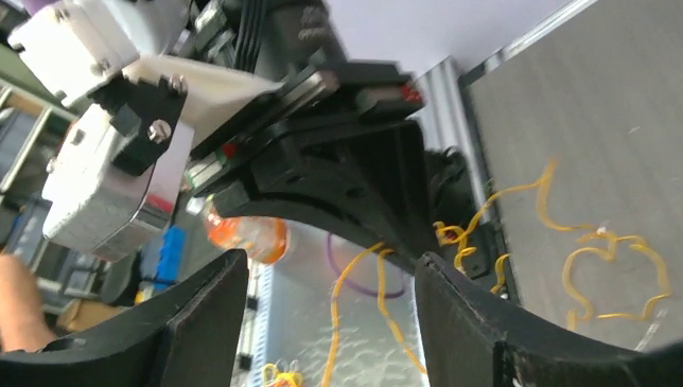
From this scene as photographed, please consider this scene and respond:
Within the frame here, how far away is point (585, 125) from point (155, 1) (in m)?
0.497

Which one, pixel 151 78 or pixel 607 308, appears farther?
pixel 607 308

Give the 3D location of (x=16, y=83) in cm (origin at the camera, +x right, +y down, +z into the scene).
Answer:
(-253.8, -86.2, 354.1)

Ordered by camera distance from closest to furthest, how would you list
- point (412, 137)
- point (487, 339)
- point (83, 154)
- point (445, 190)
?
point (487, 339) → point (83, 154) → point (412, 137) → point (445, 190)

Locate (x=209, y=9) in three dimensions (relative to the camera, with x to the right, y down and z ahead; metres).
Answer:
(-0.056, -0.078, 0.194)

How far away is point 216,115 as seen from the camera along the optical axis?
0.151 m

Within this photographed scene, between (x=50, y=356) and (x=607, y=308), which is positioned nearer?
(x=50, y=356)

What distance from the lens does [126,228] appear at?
12.7cm

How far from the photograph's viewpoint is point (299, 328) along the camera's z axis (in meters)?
0.772

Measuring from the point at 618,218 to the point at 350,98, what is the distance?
0.402 m

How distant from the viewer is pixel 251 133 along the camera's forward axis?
16.7 centimetres

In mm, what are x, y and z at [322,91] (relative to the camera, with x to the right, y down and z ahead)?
(-6, -34, 153)

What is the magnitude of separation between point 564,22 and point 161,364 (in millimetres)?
710

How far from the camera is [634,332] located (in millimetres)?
414

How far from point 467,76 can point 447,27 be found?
8.7 centimetres

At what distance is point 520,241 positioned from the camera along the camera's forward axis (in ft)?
1.780

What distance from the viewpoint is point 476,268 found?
56.4cm

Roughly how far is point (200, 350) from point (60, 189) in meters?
0.070

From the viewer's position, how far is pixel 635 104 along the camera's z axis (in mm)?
509

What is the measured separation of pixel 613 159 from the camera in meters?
0.501

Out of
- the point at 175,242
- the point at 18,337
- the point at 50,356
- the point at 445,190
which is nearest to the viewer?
the point at 50,356

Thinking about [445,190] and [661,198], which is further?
[445,190]

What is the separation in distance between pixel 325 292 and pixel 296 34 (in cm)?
62.1
